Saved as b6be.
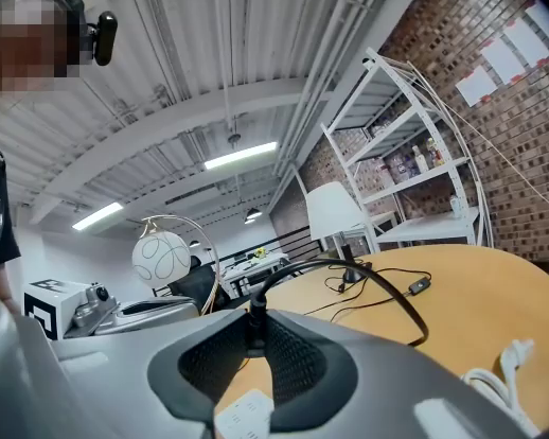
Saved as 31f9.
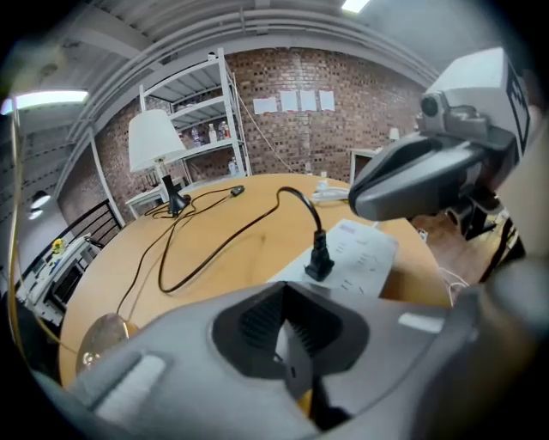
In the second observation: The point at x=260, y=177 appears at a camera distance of sixty-three centimetres.
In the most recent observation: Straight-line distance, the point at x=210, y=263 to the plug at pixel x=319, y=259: sixteen centimetres.
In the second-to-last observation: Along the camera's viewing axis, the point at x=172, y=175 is two hundred seventy-two centimetres out.
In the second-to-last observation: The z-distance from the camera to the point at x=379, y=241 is one hundred forty-one centimetres.
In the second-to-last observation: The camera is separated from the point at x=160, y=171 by two hundred forty-five centimetres.
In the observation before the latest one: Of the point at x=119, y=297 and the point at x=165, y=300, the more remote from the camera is the point at x=119, y=297.
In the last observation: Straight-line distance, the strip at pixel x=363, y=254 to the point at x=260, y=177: fifty-nine centimetres.
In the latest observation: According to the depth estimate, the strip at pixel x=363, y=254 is twelve centimetres from the camera.
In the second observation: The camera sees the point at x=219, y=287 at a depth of fourteen centimetres.
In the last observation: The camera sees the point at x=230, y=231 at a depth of twenty-five centimetres.
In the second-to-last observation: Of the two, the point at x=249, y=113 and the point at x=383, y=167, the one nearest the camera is the point at x=383, y=167.
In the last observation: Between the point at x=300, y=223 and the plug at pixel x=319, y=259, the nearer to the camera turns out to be the plug at pixel x=319, y=259.
